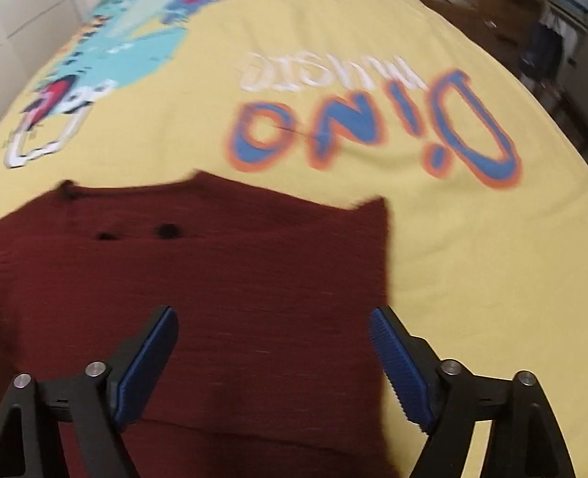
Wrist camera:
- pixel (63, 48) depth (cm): 65.3
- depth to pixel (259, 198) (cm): 23.3
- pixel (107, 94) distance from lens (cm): 37.8
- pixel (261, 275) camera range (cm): 20.6
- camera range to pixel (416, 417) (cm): 6.6
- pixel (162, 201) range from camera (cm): 24.6
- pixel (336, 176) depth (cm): 25.7
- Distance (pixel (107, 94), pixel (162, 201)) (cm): 32.4
